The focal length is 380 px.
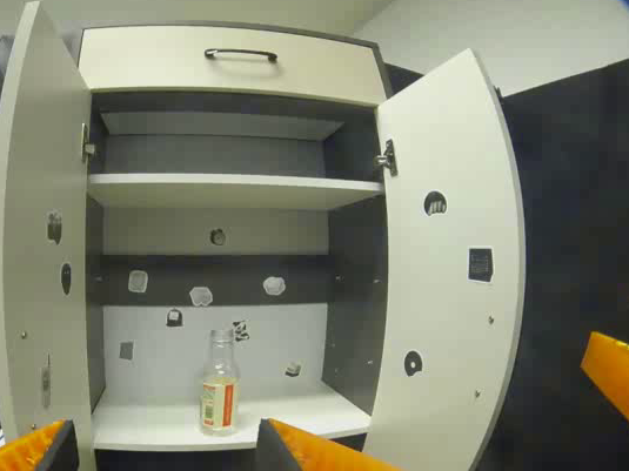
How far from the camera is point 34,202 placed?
9.90 inches

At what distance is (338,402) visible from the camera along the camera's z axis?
68.6 cm

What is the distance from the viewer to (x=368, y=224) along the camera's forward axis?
2.239 ft

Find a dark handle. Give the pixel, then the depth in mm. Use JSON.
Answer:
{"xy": [222, 53], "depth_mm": 522}

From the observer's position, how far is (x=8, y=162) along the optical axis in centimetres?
19.7

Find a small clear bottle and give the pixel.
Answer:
(220,382)

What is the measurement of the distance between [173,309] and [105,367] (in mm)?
205

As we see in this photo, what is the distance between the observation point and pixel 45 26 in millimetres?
241

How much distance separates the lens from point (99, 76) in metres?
0.45

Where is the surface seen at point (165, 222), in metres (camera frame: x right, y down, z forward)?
(-0.302, -0.032, 0.722)

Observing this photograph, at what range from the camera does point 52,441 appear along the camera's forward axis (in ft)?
0.32

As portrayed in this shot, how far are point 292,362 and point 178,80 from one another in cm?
67.9

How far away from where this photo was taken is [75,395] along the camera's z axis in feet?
1.12

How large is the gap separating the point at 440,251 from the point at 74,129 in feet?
1.63

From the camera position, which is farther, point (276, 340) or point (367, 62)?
point (276, 340)

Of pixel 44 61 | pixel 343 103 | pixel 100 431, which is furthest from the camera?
pixel 343 103

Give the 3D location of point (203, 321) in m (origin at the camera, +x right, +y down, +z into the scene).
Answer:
(-0.222, 0.202, 0.732)

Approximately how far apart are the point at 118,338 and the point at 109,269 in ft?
0.55
